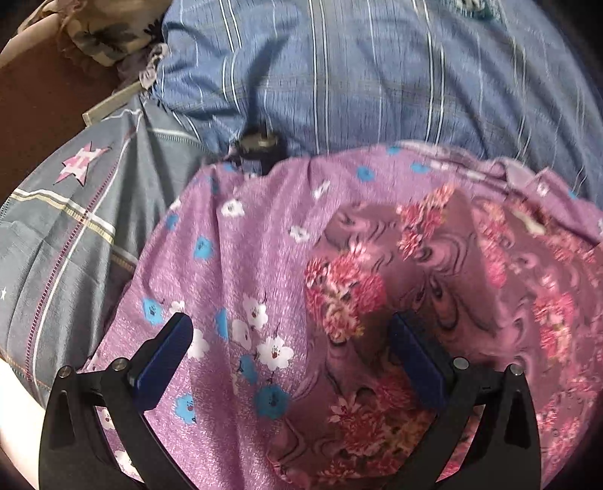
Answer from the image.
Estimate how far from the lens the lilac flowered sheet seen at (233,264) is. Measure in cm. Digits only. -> 18.1
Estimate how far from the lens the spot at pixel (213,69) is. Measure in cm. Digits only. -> 25.5
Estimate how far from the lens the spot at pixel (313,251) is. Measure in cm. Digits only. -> 18.1
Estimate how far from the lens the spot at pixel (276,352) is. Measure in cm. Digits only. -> 14.2
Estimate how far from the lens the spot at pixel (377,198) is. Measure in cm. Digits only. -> 21.6
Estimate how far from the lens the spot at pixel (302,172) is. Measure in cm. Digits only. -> 26.6
